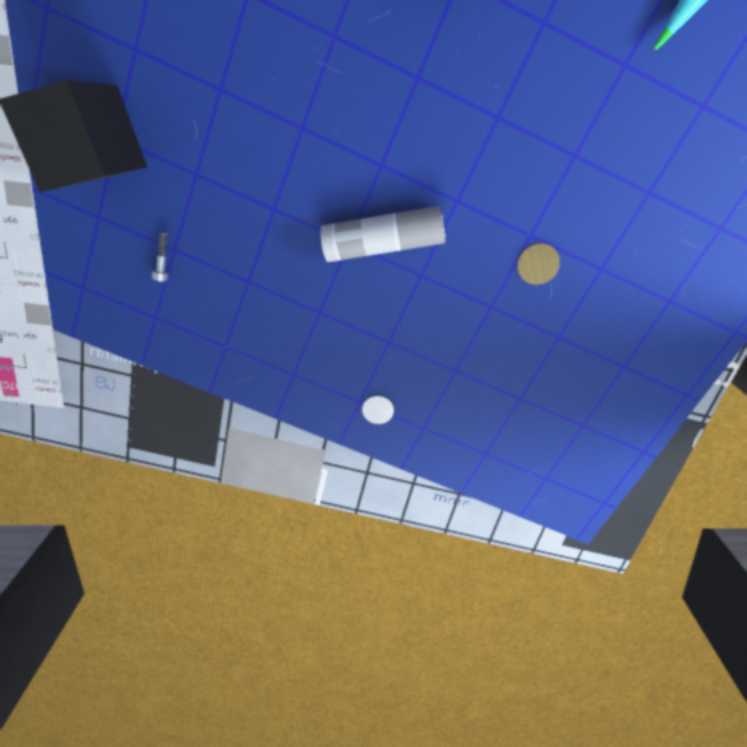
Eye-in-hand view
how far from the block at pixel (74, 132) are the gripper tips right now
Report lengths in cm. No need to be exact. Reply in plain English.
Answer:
Measured at the fingertips, my distance to the block at pixel (74, 132) is 28 cm.
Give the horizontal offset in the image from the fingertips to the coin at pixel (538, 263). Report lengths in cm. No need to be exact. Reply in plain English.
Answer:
The left/right gap between the gripper fingers and the coin at pixel (538, 263) measures 9 cm to the right.
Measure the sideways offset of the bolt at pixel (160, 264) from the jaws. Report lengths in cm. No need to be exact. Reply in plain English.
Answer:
The off-center distance of the bolt at pixel (160, 264) from the gripper centerline is 14 cm to the left.
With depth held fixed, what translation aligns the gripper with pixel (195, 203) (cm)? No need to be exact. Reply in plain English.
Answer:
The planar move that aligns the end effector with pixel (195, 203) is 11 cm to the left and 2 cm up.
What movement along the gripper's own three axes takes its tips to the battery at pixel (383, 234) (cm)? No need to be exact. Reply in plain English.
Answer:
The arm brings its fingertips to the battery at pixel (383, 234) by translating the gripper 0 cm to the right, 1 cm up and 25 cm forward.
